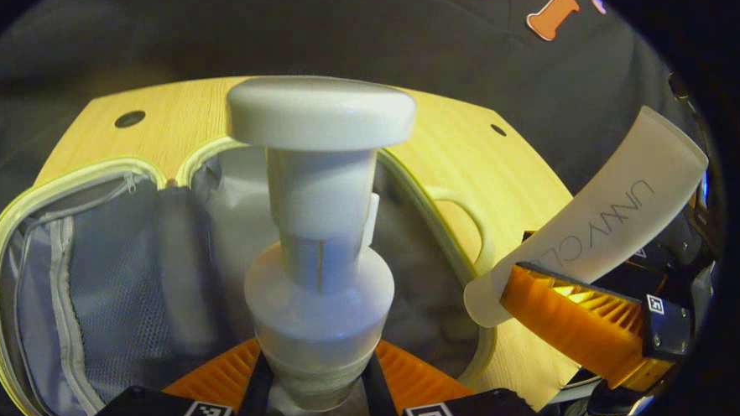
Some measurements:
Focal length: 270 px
[request] Estimate how far from the lens the spot at (340, 415) is. Tell me briefly.
[reply] 125 mm.
[request] What is the distance between the camera and the spot at (271, 284)? Tell me briefly.
[reply] 75 mm or so.
[request] Is the separation between the spot at (163, 152) and the camera under 200 mm?
[reply] No
[request] Calculate the distance from the spot at (271, 284) to the spot at (340, 415). Tell me briefly.
[reply] Estimated: 139 mm.
[request] Who is nearer to the camera, the spot at (496, 96) or the spot at (430, 126)? Tell me briefly.
[reply] The spot at (430, 126) is nearer.
[request] Let me know the depth of the spot at (305, 62). Tell me briefly.
[reply] 423 mm or so.
